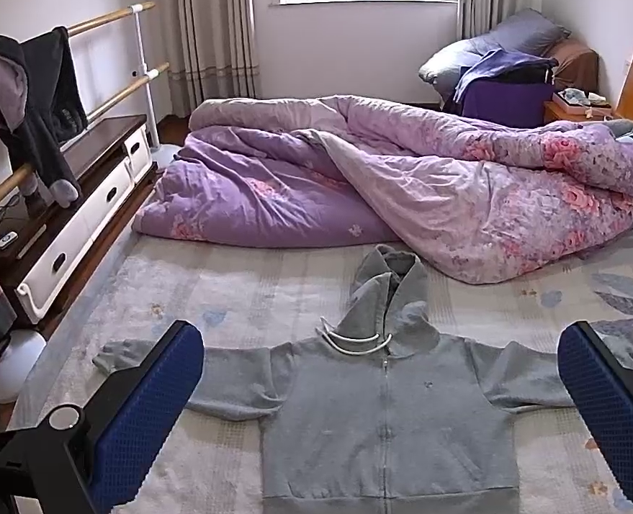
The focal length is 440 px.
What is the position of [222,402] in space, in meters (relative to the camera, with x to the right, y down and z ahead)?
(-0.184, 0.279, 0.802)

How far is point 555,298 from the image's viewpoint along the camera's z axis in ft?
3.143

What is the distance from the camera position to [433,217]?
1.114 metres

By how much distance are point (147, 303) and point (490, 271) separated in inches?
33.43

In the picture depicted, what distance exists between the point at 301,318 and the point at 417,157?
72.6cm

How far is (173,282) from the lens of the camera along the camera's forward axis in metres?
1.110

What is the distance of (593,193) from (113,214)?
2.118 metres

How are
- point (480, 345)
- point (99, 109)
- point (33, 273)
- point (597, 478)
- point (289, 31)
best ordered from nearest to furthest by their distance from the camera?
point (597, 478) → point (480, 345) → point (33, 273) → point (99, 109) → point (289, 31)

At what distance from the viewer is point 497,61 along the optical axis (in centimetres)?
211.1

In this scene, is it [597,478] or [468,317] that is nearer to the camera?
[597,478]

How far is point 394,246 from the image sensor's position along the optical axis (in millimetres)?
1205

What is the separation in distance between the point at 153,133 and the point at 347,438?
2.480m

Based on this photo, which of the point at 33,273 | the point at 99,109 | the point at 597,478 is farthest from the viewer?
the point at 99,109

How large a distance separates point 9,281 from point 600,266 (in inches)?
77.63

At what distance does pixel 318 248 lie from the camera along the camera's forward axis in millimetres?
1217

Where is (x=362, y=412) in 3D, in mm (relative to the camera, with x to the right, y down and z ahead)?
(76, 286, 768)

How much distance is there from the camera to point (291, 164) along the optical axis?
142.7cm

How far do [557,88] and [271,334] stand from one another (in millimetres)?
2086

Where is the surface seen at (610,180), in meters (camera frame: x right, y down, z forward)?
(0.781, -0.189, 0.978)

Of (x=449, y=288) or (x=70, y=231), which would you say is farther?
(x=70, y=231)

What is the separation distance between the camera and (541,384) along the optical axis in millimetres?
742

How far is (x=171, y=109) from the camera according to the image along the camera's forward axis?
3268 mm

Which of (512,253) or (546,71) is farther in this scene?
(546,71)
